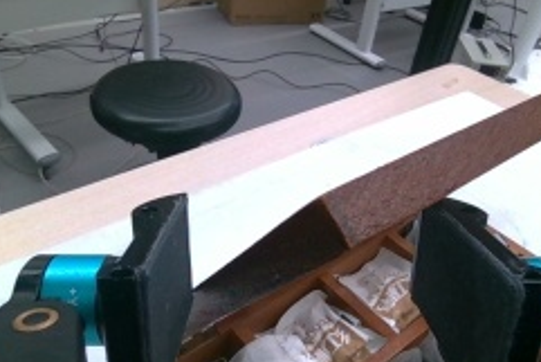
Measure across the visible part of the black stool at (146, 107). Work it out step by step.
Physical size ≈ 30.4 cm
Endpoints: (90, 107), (241, 107)
Apparent size = 241 - 90 = 151 px
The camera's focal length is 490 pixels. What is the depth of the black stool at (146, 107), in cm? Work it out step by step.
Depth = focal length * physical size / apparent size = 490 * 30.4 / 151 = 98.6 cm
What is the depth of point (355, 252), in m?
0.295
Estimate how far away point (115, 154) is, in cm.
163.6
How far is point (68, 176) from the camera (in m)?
1.526
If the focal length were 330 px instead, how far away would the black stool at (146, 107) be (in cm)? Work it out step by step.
Depth = focal length * physical size / apparent size = 330 * 30.4 / 151 = 66.4 cm
